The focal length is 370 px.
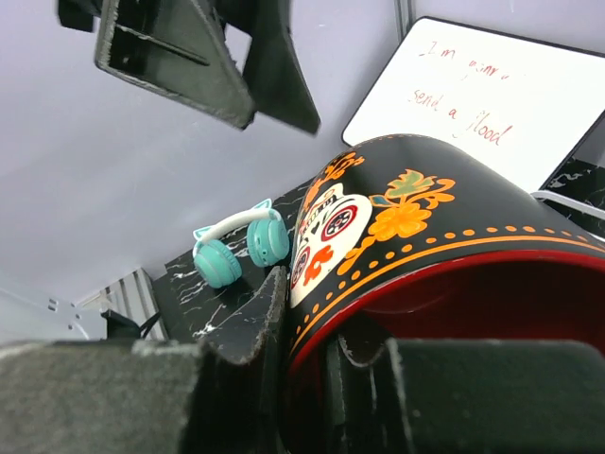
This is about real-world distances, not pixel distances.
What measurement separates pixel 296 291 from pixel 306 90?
20.0 cm

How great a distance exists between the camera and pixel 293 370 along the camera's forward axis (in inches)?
3.49

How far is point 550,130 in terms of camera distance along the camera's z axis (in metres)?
0.535

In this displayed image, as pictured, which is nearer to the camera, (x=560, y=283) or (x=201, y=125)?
(x=560, y=283)

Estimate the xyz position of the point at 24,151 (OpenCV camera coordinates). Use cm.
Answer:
(-43.5, -12.2, 56.4)

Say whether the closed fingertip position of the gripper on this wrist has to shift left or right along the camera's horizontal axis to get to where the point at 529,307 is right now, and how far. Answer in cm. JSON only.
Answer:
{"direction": "right", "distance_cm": 8.5}

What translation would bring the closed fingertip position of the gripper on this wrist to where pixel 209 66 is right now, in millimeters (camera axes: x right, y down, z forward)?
(-47, -102, 37)

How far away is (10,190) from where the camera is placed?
22.81 inches

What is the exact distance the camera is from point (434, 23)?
28.53 inches

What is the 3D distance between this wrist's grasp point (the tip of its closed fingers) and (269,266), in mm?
507

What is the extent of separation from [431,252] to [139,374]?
0.064m

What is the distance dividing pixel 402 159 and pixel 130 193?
65.0 cm

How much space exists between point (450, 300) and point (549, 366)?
13.2cm

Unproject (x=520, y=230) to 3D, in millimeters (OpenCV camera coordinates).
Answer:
(47, 0, 80)

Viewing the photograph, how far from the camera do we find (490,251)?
7.5cm

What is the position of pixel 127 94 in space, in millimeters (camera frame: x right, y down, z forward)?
(-290, -222, 593)

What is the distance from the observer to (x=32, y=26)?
50.2cm

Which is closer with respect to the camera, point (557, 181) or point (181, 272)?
point (557, 181)

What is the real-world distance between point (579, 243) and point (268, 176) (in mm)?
743

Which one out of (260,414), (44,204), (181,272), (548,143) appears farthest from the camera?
(181,272)

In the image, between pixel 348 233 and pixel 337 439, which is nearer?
pixel 337 439

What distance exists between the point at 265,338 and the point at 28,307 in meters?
0.385

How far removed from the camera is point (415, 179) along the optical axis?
113 mm

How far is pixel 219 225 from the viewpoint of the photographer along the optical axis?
0.740 meters

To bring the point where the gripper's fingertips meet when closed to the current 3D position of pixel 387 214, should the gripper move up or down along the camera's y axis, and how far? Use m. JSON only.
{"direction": "up", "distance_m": 0.024}

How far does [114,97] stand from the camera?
0.589 metres

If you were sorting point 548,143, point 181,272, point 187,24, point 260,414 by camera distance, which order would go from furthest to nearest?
point 181,272
point 548,143
point 187,24
point 260,414
